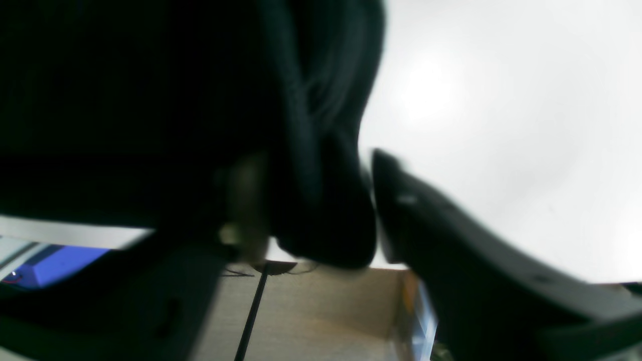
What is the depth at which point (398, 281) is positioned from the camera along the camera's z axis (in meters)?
1.092

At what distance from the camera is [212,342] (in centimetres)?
117.8

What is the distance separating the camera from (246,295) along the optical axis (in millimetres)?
1101

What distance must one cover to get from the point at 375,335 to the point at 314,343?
0.268 m

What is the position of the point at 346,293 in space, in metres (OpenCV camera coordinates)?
(0.099, 0.455, 1.110)

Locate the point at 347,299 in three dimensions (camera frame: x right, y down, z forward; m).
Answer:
(0.106, 0.482, 1.120)

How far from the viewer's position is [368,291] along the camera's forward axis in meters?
1.106

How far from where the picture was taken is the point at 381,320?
1.154m

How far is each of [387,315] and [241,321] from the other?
611 mm

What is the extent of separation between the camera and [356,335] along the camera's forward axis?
3.874ft

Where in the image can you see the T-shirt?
(125,100)

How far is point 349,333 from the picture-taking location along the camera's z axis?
1.177m

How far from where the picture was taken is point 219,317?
44.63 inches
